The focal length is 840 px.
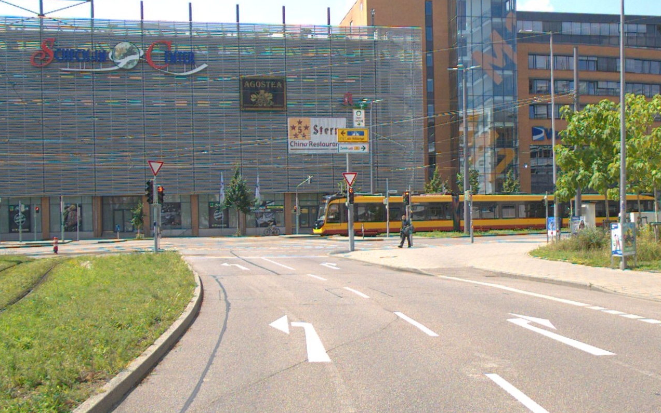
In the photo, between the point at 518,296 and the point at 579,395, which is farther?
the point at 518,296

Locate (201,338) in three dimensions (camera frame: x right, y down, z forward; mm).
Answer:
(-1728, 1693, 11404)

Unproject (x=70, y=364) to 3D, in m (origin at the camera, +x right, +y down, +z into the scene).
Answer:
(-2.42, 1.41, 7.99)

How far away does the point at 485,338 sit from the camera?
1115cm

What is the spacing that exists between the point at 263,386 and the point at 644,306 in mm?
9494

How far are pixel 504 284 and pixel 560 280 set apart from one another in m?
1.46

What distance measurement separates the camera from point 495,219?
76.0 meters

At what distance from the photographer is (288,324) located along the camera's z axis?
42.6 feet

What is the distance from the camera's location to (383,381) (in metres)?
8.23

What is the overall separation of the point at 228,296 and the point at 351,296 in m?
2.65

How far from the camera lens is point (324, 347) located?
413 inches

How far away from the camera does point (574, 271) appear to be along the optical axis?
909 inches

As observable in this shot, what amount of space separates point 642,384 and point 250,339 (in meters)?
5.42

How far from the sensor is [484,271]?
2636 centimetres

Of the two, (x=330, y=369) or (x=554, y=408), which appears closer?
(x=554, y=408)

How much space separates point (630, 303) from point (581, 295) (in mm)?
2192

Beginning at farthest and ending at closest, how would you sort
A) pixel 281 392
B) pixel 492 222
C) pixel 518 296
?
pixel 492 222 → pixel 518 296 → pixel 281 392

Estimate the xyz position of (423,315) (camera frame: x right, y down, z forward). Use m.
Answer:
(1.58, 1.76, 14.19)

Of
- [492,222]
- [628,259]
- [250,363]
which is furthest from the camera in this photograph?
[492,222]

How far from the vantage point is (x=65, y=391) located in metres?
6.80

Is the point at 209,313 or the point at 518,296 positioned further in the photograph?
the point at 518,296

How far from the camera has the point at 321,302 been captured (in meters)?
16.9

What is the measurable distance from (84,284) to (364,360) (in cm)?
1166
